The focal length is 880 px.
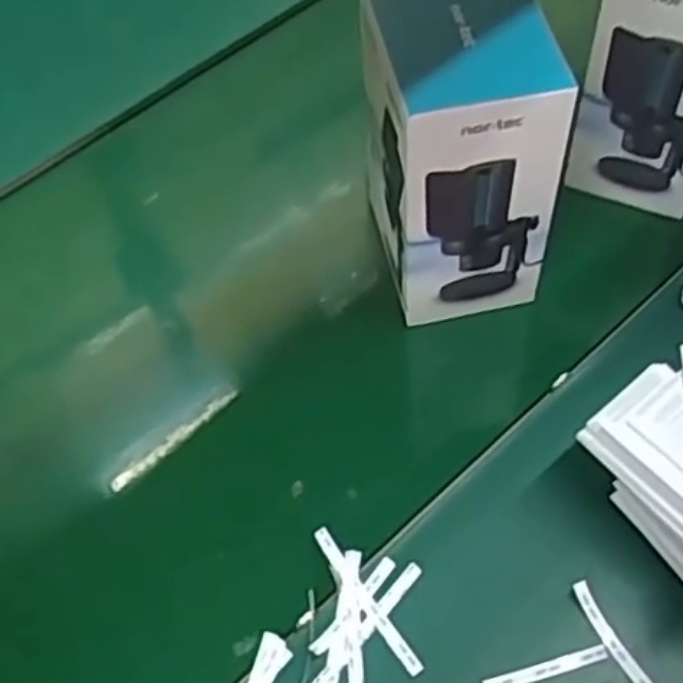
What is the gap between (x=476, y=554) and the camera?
0.624 metres

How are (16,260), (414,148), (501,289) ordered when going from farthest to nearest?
(16,260) > (501,289) > (414,148)

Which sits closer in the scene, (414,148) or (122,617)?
(414,148)

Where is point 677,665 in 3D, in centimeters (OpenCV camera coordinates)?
(23.6, 22.7, 58.1)

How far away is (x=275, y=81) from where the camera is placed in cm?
153.7

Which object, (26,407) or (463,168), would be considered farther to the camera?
(26,407)

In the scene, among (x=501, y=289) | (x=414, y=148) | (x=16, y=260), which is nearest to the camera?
(x=414, y=148)

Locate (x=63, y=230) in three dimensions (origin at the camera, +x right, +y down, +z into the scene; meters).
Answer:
(-0.499, -0.196, 1.661)

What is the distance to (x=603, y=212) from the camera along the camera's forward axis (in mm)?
827

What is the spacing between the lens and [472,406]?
94.3 centimetres

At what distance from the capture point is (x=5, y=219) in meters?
1.613

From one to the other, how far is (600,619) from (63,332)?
4.564 feet

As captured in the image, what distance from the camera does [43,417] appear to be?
1820mm

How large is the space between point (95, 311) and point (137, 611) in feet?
3.551

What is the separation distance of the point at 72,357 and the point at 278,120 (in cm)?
63.5

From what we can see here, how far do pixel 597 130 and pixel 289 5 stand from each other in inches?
19.32

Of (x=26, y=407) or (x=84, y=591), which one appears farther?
(x=26, y=407)

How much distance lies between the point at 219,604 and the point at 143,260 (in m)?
1.080

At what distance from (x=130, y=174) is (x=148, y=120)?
0.115 metres

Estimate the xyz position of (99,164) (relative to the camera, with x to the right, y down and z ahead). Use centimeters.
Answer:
(-41.6, -30.3, 160.2)

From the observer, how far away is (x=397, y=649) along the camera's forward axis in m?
0.603

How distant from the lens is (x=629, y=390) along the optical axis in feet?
2.031

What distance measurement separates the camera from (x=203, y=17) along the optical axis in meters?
1.117
